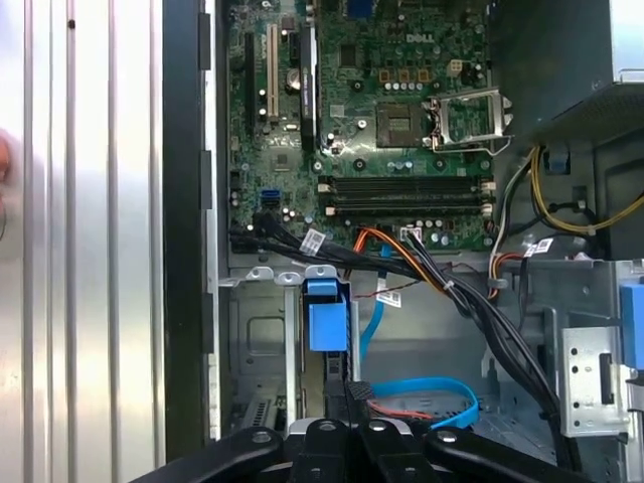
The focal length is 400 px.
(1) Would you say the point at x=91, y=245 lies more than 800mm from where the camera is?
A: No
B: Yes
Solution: A
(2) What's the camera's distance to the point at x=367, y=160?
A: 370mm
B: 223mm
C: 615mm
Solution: A
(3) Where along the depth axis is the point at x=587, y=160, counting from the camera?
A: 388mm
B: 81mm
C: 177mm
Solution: A
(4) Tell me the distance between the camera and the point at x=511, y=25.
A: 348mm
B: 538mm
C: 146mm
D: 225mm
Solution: A
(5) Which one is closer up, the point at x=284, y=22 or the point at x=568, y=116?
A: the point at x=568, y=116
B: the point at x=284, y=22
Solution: A
